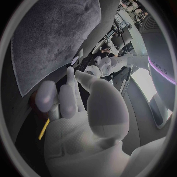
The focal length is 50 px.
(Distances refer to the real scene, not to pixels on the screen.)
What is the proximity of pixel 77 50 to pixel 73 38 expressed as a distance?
0.390 feet

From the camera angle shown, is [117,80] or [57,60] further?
[117,80]

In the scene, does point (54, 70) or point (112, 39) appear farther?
point (112, 39)

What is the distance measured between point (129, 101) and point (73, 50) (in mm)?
2173

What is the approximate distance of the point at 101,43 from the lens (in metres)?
1.22

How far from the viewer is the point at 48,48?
9.6 centimetres

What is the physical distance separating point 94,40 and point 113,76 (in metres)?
3.04

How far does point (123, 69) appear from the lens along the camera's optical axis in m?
2.60

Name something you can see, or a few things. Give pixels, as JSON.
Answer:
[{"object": "mat", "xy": [56, 37]}, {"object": "yellow scissor handle", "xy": [43, 129]}]

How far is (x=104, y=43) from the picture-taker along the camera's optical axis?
1.46 m

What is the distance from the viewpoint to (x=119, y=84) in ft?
7.55

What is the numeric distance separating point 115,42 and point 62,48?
1475 mm

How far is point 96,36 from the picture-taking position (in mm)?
332

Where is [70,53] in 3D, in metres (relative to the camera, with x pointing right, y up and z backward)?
(-0.093, 0.156, -0.241)

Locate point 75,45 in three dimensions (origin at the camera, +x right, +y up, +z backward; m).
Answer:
(-0.062, 0.178, -0.217)

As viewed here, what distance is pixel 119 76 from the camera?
8.726 feet

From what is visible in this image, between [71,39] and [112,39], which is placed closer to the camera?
[71,39]

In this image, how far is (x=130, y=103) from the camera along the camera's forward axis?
4.606 ft
